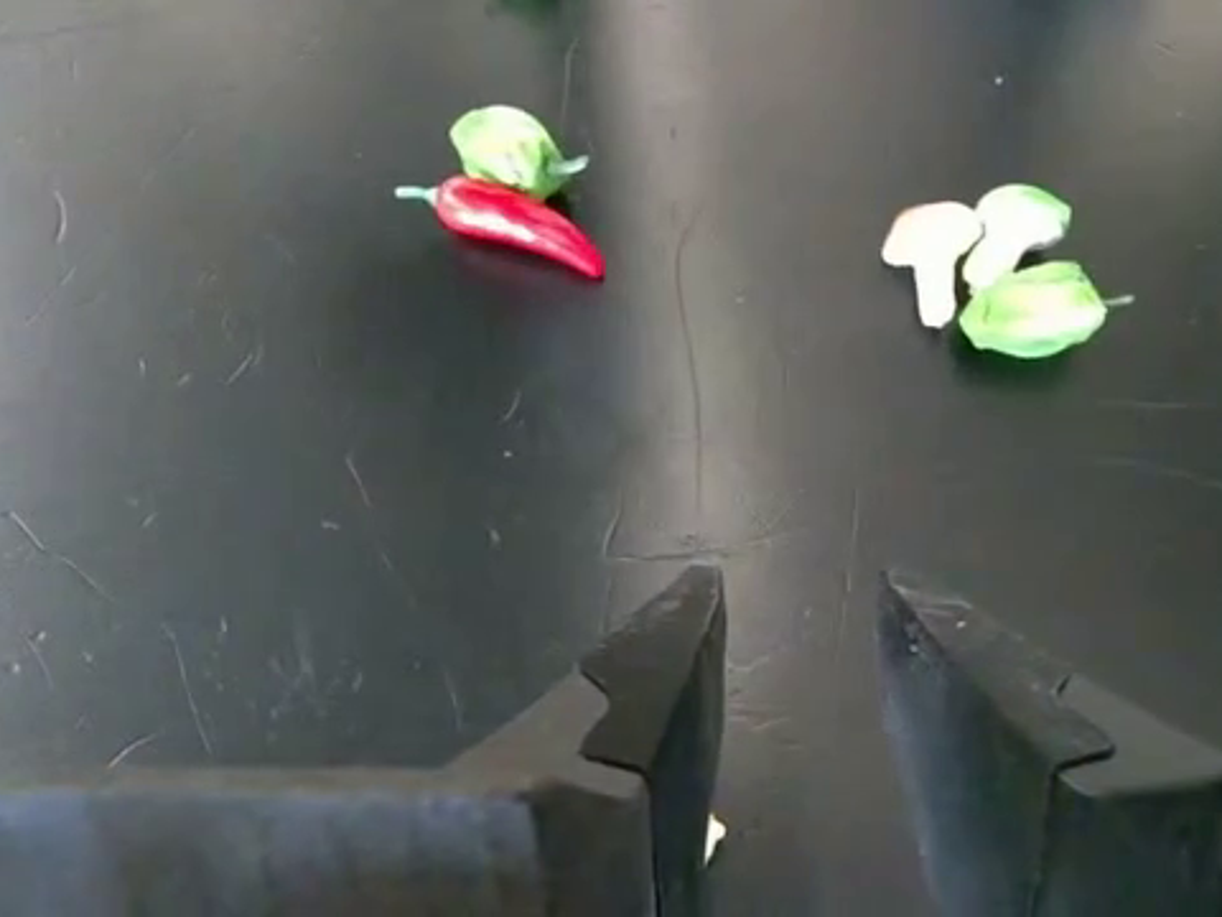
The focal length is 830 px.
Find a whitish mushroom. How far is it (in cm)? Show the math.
Position in the image: (935, 250)
Opposite edges: (885, 244), (954, 268)
Size in the image = sqrt((954 - 885)^2 + (268 - 244)^2) = 73 px
True size ≈ 2.1 cm
Depth = focal length * true size / size in the image = 830 * 2.1 / 73 = 23.9 cm
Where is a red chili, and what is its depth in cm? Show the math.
Position in the image: (518, 227)
Opposite edges: (414, 188), (595, 249)
Size in the image = sqrt((595 - 414)^2 + (249 - 188)^2) = 191 px
True size ≈ 5.8 cm
Depth = focal length * true size / size in the image = 830 * 5.8 / 191 = 25.2 cm
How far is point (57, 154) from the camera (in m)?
0.257
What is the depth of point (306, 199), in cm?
25.3
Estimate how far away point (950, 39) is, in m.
0.295
